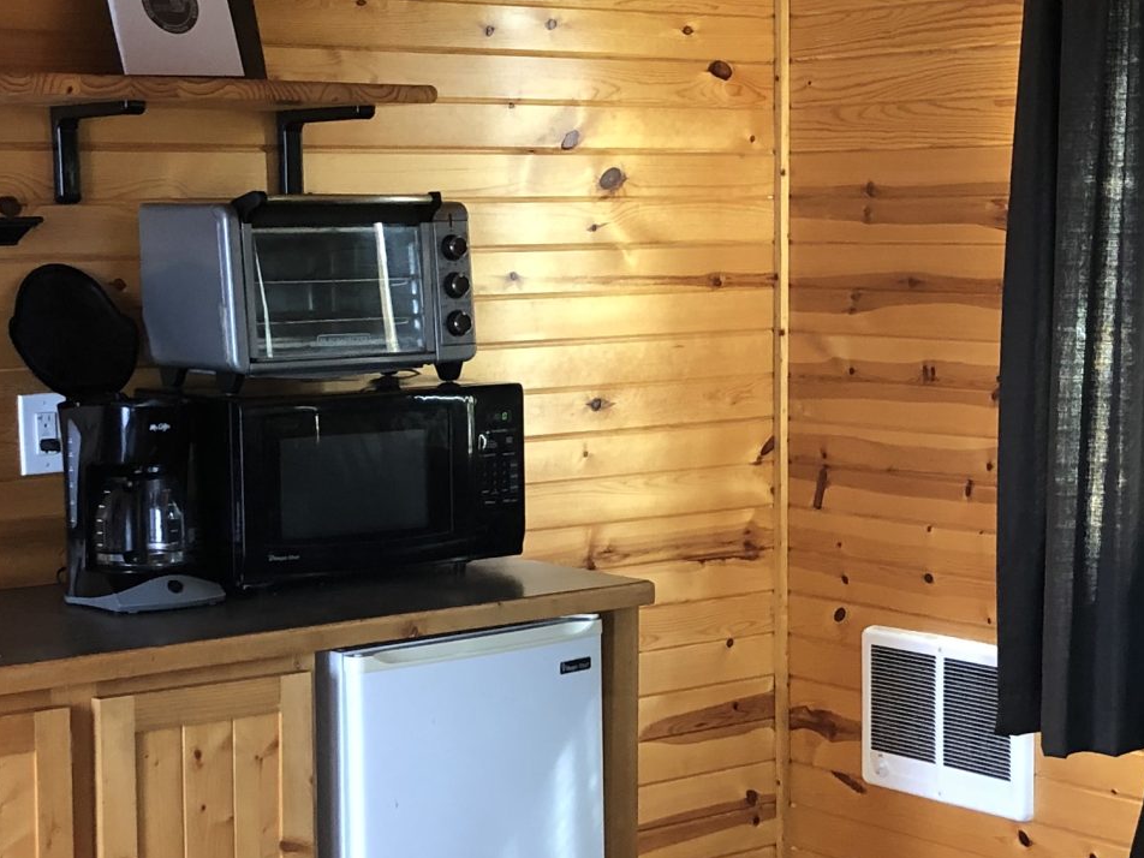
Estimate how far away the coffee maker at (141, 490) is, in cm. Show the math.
Edge pixels: (143, 393), (141, 612)
Real size ≈ 32.0 cm
Apparent size = sqrt((143 - 141)^2 + (612 - 393)^2) = 219 px
Focal length ≈ 2490 px
Distance = focal length * real size / apparent size = 2490 * 32.0 / 219 = 363.8 cm
